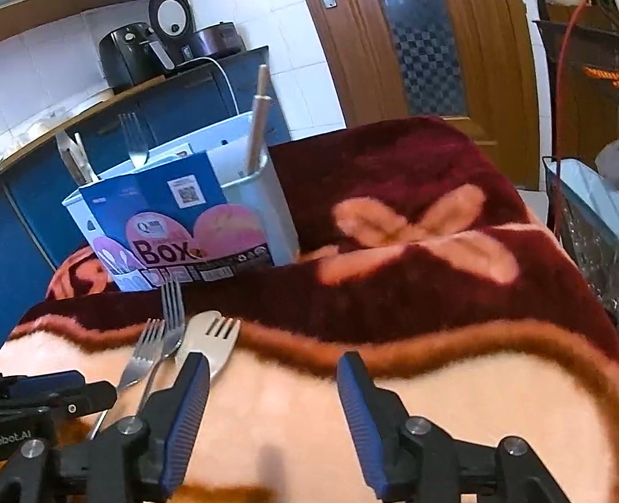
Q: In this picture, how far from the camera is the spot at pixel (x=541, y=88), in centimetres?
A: 102.3
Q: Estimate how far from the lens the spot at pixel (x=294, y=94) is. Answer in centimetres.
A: 149.6
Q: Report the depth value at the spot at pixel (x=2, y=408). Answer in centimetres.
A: 10.2
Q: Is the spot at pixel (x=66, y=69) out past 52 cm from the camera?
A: Yes.
